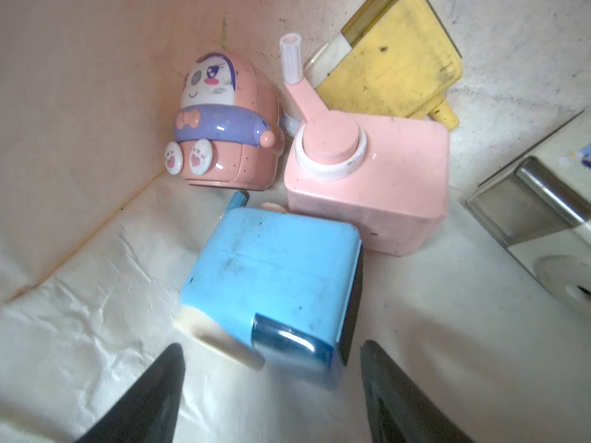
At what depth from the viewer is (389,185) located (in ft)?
0.42

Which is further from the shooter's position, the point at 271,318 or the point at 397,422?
the point at 271,318

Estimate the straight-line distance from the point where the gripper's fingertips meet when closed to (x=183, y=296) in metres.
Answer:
0.05

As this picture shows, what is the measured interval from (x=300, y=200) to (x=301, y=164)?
0.058 feet

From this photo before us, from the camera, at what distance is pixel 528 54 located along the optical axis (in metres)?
0.14

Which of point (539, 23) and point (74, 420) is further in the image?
point (539, 23)

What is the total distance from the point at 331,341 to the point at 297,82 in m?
0.14

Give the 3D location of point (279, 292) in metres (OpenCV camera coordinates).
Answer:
(-0.007, 0.028, 0.105)

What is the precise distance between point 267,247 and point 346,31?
12.7 centimetres

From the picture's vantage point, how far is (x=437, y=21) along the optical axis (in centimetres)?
13.8

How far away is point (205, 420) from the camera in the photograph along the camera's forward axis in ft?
0.42

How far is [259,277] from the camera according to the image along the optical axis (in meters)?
0.11

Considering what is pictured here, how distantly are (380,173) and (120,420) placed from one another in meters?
0.13

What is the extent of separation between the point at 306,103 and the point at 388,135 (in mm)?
50

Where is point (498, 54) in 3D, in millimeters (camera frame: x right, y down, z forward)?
(110, -86, 147)

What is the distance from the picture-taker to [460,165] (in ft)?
0.57

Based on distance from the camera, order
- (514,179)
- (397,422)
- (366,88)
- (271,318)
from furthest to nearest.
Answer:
(366,88) > (514,179) > (271,318) > (397,422)

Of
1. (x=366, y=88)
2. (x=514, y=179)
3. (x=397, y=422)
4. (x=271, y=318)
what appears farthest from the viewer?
(x=366, y=88)

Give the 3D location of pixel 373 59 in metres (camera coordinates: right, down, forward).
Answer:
(0.045, -0.090, 0.151)

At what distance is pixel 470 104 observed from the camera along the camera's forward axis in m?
0.16

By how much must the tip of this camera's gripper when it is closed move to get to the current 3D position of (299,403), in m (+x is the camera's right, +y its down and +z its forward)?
(0.011, 0.042, 0.040)

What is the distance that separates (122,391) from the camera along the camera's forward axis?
0.12 metres

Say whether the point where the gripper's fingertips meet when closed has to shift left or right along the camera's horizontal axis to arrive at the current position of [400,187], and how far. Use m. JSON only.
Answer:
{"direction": "right", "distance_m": 0.059}

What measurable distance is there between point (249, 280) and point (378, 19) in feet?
0.49

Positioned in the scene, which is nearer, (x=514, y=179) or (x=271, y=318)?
(x=271, y=318)

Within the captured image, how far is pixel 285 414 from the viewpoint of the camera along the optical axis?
133 millimetres

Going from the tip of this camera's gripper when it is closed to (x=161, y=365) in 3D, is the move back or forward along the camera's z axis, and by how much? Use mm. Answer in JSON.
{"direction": "back", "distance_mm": 18}
